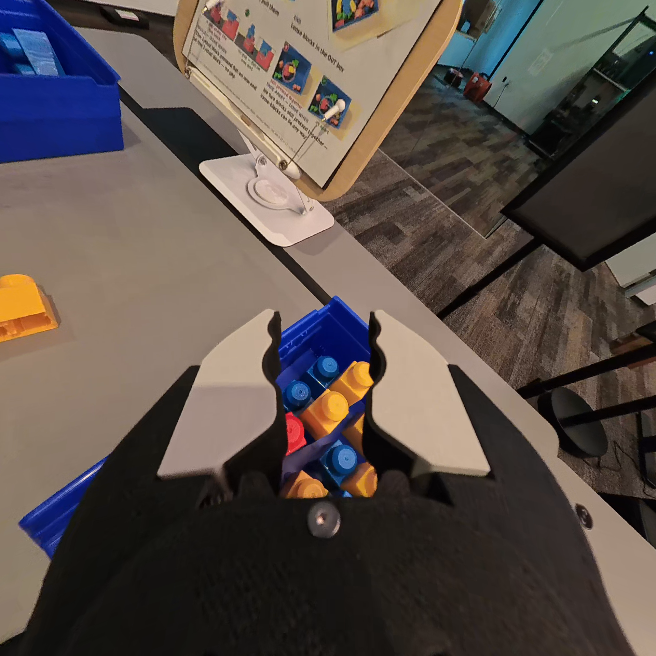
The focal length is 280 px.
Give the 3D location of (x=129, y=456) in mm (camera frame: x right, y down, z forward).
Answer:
(-47, 30, 65)

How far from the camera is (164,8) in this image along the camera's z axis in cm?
225.9

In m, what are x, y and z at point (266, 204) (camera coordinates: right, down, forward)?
(-0.110, -0.221, 0.492)

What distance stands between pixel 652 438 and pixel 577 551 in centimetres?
256.0

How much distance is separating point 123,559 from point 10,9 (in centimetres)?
73.0

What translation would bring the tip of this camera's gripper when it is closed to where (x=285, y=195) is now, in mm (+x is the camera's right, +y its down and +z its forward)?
(-79, -243, 373)

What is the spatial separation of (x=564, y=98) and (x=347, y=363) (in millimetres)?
6852

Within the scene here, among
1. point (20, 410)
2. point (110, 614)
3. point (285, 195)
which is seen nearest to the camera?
point (110, 614)

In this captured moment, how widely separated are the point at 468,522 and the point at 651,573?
0.716 metres

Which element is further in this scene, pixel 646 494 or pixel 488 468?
pixel 646 494

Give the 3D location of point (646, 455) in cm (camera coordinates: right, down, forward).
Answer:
(188.2, 75.7, 162.8)

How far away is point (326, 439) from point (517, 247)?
301.0 centimetres

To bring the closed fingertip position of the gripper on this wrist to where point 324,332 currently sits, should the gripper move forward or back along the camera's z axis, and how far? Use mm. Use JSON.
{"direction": "forward", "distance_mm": 201}

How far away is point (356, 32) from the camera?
0.915 ft

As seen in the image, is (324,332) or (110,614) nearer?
(110,614)

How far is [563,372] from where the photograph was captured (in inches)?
71.69

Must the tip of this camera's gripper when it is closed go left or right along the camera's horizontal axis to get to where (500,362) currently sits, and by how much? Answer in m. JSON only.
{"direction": "right", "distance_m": 1.030}

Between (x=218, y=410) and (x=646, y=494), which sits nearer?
(x=218, y=410)

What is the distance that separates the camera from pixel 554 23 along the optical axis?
433.2 centimetres

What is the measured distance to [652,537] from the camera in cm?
56.0

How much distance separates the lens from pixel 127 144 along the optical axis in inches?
17.80

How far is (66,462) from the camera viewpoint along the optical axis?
0.239 metres

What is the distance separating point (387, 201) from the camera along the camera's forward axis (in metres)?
2.150

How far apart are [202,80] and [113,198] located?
0.659 feet

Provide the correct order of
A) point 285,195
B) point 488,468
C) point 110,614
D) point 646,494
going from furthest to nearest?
point 646,494 > point 285,195 > point 488,468 > point 110,614

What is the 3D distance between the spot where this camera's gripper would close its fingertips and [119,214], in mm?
403

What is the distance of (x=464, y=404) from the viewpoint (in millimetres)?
79
